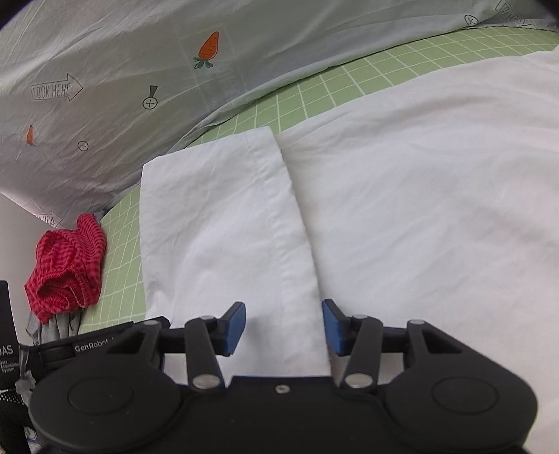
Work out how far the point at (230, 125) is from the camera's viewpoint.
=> approx. 0.389m
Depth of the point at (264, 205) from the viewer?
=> approx. 0.178m
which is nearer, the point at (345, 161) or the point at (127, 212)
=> the point at (345, 161)
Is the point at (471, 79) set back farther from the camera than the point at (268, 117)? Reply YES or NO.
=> NO
